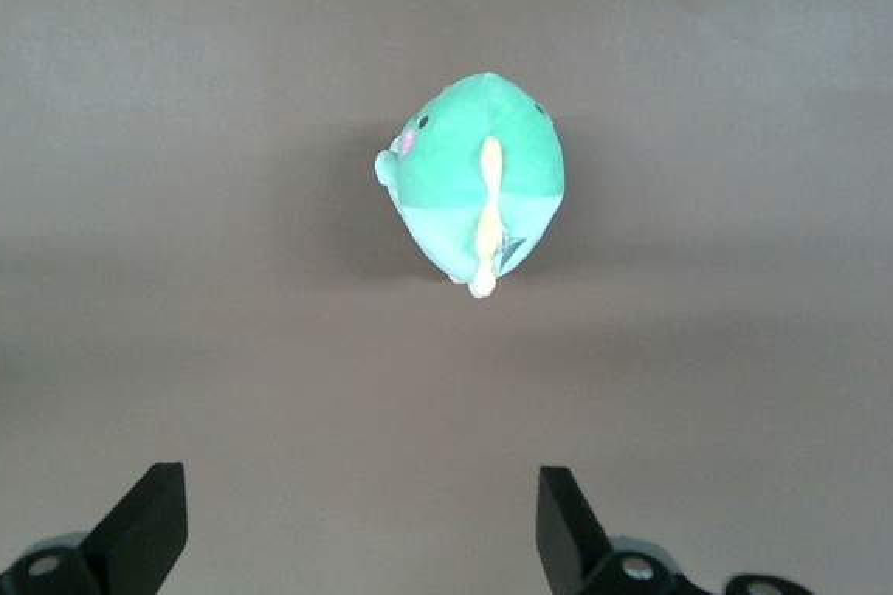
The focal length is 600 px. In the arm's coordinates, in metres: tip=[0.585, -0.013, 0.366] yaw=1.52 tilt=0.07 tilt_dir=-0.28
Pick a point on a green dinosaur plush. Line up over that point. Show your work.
Green dinosaur plush: pixel (470, 174)
Going straight down, the gripper lands at: (397, 253)
Gap right in the image: about 0.046 m
Gap up in the image: about 0.075 m
Image right, in the arm's axes = (cos(yaw), sin(yaw)) = (cos(1.52), sin(1.52)) = (0.051, 0.999)
Image up, in the arm's axes = (-sin(yaw), cos(yaw)) = (-0.999, 0.051)
Move = gap right * image right + gap up * image up = 0.046 * (0.051, 0.999) + 0.075 * (-0.999, 0.051) = (-0.073, 0.050) m
Target = tip + move = (0.585, -0.013) + (-0.073, 0.050) = (0.512, 0.037) m
Distance to move = sqrt((-0.073)^2 + 0.050^2) = 0.088 m
Lined up before moving (within 0.02 m)? 0.088 >= 0.02, so no
